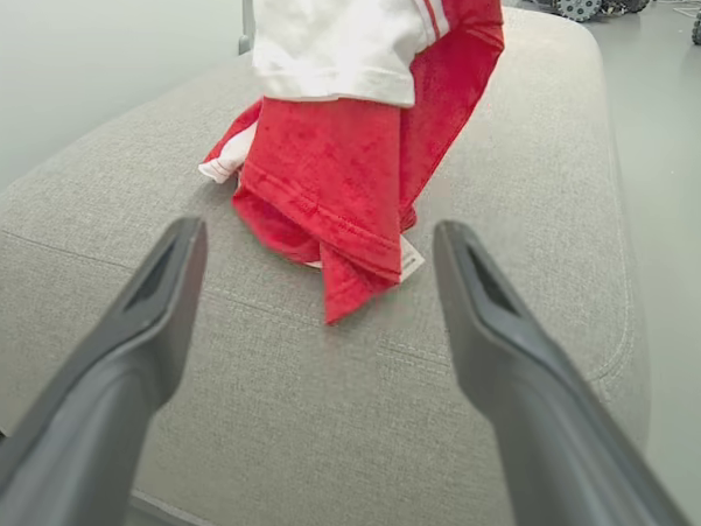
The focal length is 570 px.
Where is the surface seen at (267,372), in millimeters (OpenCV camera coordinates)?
(-54, 71, 380)

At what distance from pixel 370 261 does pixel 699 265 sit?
97.3cm

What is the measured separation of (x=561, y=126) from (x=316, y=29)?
1.273 feet

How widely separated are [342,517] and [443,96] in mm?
288

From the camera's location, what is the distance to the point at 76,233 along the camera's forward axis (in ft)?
1.40

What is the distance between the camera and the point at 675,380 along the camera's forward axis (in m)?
0.84

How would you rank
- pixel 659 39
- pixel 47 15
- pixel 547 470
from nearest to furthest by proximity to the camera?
pixel 547 470, pixel 47 15, pixel 659 39

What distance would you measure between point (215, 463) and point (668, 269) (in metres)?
0.94

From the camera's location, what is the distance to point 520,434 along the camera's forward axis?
8.1 centimetres

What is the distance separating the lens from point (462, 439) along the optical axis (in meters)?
0.36

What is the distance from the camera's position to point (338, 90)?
1.010 feet

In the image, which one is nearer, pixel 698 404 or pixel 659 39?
pixel 698 404

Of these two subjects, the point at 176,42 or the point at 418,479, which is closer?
the point at 418,479

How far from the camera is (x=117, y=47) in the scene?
2.999ft

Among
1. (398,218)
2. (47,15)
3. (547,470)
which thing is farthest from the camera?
(47,15)

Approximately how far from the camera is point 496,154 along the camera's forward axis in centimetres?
53.1

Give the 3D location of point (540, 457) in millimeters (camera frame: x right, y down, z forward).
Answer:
(24, 24, 76)

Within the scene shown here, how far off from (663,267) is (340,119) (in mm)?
943

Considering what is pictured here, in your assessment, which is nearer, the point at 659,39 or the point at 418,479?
the point at 418,479

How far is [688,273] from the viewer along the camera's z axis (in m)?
1.07

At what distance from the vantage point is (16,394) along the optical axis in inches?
18.63

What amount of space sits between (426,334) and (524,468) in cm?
29.2

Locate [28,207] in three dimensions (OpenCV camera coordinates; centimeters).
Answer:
(-26.5, -4.6, 44.9)
